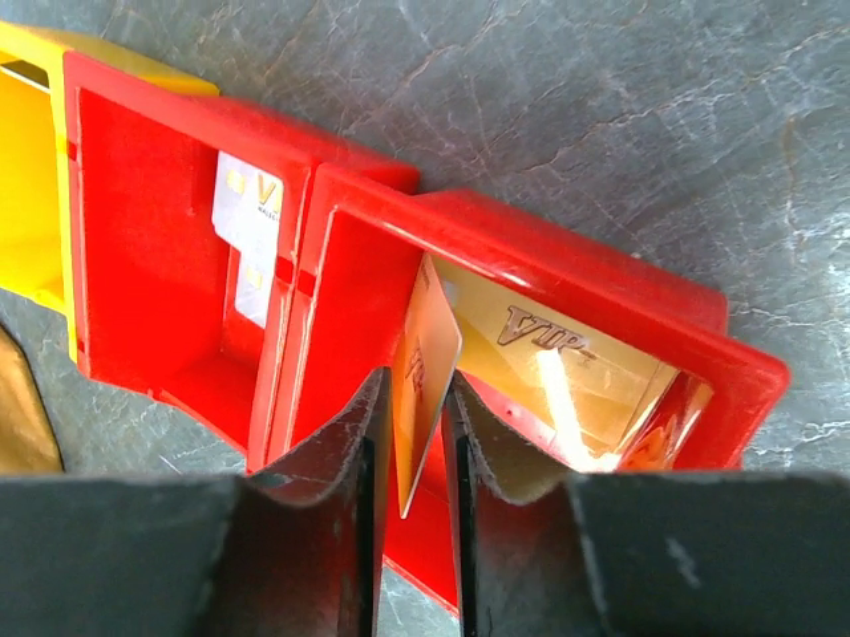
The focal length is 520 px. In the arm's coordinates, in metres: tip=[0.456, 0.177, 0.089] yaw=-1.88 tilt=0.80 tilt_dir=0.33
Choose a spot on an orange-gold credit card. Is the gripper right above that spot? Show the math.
Orange-gold credit card: pixel (425, 352)
Going straight down, the gripper lands at: (421, 378)
Offset right in the picture ~ 0.000 m
Offset up in the picture ~ 0.007 m
Picture right, in the arm's axes = (cos(yaw), sin(yaw)) = (cos(-1.88), sin(-1.88)) = (-0.304, -0.953)
Picture up, in the arm's axes = (-sin(yaw), cos(yaw)) = (0.953, -0.304)
Move = offset right * picture right + offset up * picture up = 0.000 * (-0.304, -0.953) + 0.007 * (0.953, -0.304) = (0.007, -0.002) m
New position = tip + move = (0.456, 0.177) + (0.007, -0.002) = (0.463, 0.175) m
Length of the move = sqrt(0.007**2 + (-0.002)**2) = 0.007 m
Lined up (within 0.02 m)? 0.007 < 0.02, so yes
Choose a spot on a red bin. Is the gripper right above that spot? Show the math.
Red bin: pixel (664, 319)
Going straight down, the gripper lands at: (421, 378)
Offset right in the picture ~ 0.064 m
Offset up in the picture ~ 0.028 m
Picture right, in the arm's axes = (cos(yaw), sin(yaw)) = (cos(-1.88), sin(-1.88)) = (-0.304, -0.953)
Picture up, in the arm's axes = (-sin(yaw), cos(yaw)) = (0.953, -0.304)
Move = offset right * picture right + offset up * picture up = 0.064 * (-0.304, -0.953) + 0.028 * (0.953, -0.304) = (0.007, -0.070) m
New position = tip + move = (0.456, 0.177) + (0.007, -0.070) = (0.463, 0.107) m
Length of the move = sqrt(0.007**2 + (-0.070)**2) = 0.070 m
Lined up (within 0.02 m)? 0.070 >= 0.02, so no
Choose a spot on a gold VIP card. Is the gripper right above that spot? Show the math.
Gold VIP card: pixel (571, 365)
Going straight down, the gripper lands at: (421, 378)
Offset right in the picture ~ 0.032 m
Offset up in the picture ~ -0.005 m (measured in the arm's xy plane; from this camera angle, the point appears above the landing spot)
Picture right, in the arm's axes = (cos(yaw), sin(yaw)) = (cos(-1.88), sin(-1.88)) = (-0.304, -0.953)
Picture up, in the arm's axes = (-sin(yaw), cos(yaw)) = (0.953, -0.304)
Move = offset right * picture right + offset up * picture up = 0.032 * (-0.304, -0.953) + (-0.005) * (0.953, -0.304) = (-0.014, -0.029) m
New position = tip + move = (0.456, 0.177) + (-0.014, -0.029) = (0.442, 0.148) m
Length of the move = sqrt((-0.014)**2 + (-0.029)**2) = 0.032 m
Lined up (within 0.02 m)? 0.032 >= 0.02, so no
